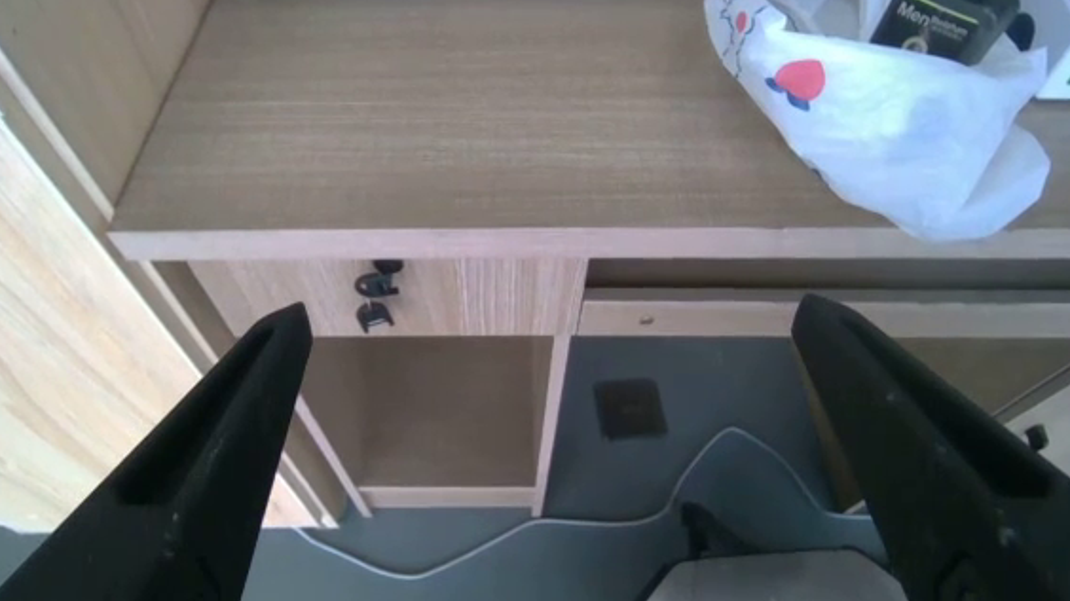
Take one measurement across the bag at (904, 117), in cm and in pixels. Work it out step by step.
Actual size ~ 21.9 cm
Edge pixels: (715, 49), (1047, 168)
Size in pixels = sqrt((1047 - 715)**2 + (168 - 49)**2) = 353 px
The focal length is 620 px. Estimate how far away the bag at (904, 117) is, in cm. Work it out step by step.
Distance = focal length * actual size / size in pixels = 620 * 21.9 / 353 = 38.5 cm
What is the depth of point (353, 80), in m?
0.487
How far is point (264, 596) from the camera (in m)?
0.978
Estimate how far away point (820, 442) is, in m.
1.090
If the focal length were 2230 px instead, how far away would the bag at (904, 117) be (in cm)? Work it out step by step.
Distance = focal length * actual size / size in pixels = 2230 * 21.9 / 353 = 138.3 cm
